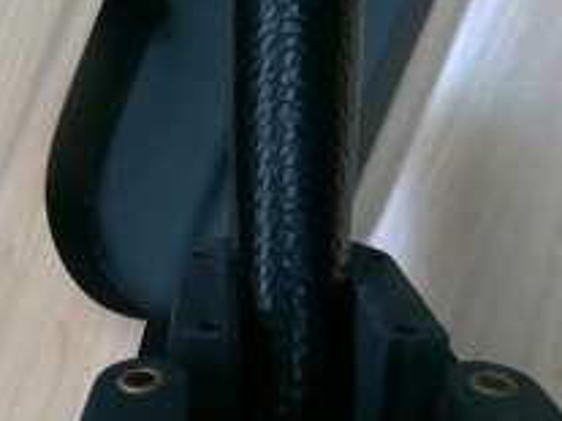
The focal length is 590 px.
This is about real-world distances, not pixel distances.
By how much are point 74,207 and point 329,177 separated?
23.4 cm

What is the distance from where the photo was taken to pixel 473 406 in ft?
0.23

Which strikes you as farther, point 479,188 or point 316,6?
point 479,188

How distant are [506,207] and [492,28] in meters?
0.07

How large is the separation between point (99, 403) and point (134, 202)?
9.45 inches

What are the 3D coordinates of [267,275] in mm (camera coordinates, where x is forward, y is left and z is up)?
(90, 2, -10)

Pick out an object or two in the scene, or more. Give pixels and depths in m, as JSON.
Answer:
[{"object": "rod", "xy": [297, 134], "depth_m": 0.090}, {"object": "tray", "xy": [112, 186], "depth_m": 0.306}]

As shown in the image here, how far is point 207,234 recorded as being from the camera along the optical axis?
27.6 cm

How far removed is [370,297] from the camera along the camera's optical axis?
3.50 inches

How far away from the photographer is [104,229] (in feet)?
0.99

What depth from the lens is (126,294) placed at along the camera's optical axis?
286mm

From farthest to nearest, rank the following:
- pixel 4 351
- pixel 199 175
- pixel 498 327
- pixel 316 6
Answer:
pixel 4 351, pixel 199 175, pixel 498 327, pixel 316 6

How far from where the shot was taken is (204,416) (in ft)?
0.26

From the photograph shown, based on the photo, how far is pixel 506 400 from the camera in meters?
0.07

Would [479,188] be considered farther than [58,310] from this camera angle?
No

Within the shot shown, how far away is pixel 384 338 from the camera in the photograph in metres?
0.08

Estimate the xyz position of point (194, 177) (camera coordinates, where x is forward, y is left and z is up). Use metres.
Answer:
(0.286, 0.043, 0.016)
